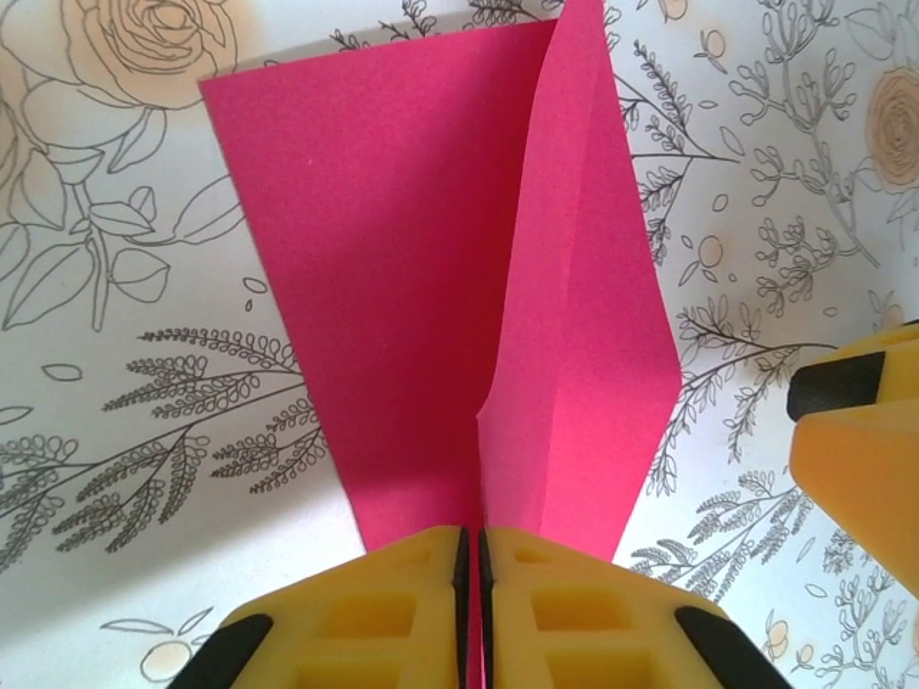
* **Euclidean distance to the pink sheet @ (417,287) from fingertips (cm):** 5.4
